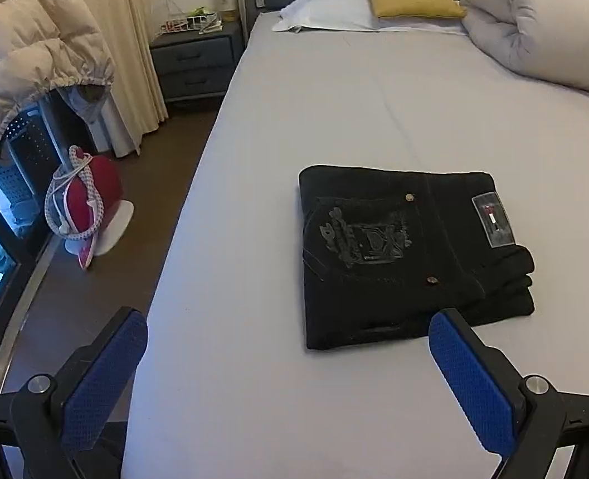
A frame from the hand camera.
the beige puffer jacket seen at (19, 49) camera depth (meters)	0.583
d(the nightstand seen at (195, 60), the point at (207, 38)) (meters)	0.144
lens-to-point at (82, 32) distance (meters)	0.764
